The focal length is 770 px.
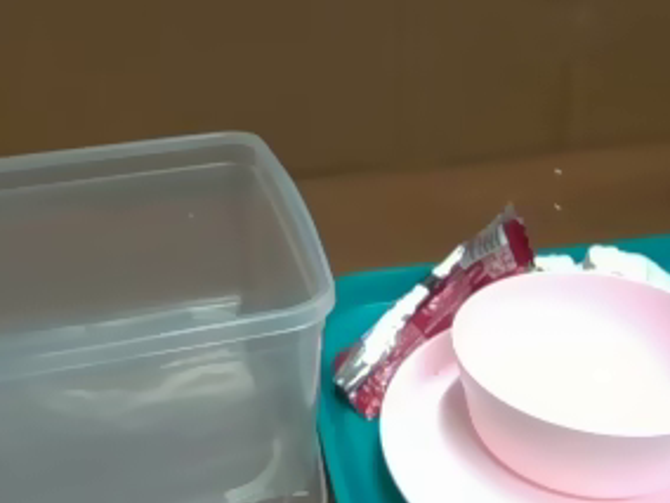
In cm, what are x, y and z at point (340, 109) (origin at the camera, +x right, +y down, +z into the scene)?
(0.4, -11.2, 61.2)

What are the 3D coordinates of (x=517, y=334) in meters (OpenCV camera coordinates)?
(0.086, 0.039, 0.364)

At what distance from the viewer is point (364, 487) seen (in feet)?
1.064

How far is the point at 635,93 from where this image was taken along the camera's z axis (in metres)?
0.649

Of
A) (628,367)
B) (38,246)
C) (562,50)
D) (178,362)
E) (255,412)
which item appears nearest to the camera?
(178,362)

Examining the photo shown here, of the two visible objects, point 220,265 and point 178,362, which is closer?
point 178,362

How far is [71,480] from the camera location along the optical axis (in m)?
0.278

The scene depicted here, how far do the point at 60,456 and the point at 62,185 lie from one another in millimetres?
170

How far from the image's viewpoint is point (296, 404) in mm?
286

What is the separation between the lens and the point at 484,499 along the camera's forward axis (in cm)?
30.5

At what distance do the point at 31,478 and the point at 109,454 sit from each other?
29mm

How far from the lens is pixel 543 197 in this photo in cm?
58.8

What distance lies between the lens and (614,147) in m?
0.666

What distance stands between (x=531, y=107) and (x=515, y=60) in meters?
0.044

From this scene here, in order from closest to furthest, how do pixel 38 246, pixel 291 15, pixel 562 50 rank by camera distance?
pixel 38 246
pixel 291 15
pixel 562 50

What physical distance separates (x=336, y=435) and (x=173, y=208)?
0.151 m

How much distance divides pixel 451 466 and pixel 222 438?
0.324ft

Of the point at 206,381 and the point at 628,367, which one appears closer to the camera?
the point at 206,381

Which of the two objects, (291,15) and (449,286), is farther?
(291,15)

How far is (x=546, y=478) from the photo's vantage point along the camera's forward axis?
30.4cm

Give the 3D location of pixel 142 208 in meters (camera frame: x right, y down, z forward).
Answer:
(-0.103, -0.022, 0.408)

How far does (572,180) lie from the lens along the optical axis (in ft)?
2.006

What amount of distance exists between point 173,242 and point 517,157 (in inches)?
13.56
